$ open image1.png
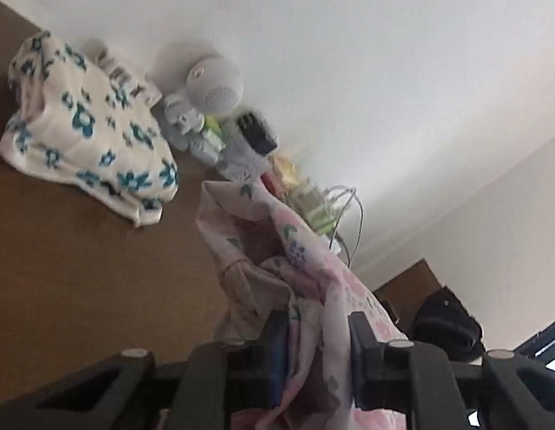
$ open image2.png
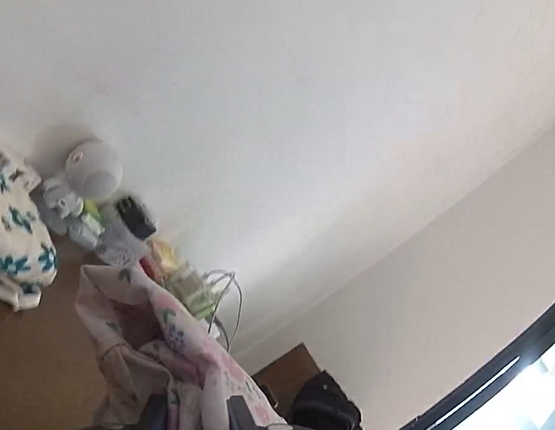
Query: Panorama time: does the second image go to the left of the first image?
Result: No.
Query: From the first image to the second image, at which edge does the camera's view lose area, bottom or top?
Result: Bottom.
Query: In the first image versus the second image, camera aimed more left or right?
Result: Left.
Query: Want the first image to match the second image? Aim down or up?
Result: Up.
